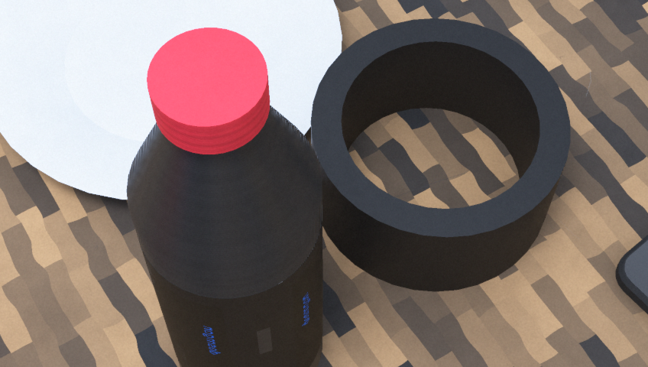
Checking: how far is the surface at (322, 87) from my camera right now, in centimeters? 42.8 cm
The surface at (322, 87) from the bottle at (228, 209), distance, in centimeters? 14.5 cm
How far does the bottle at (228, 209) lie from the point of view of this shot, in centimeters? 29.2 cm
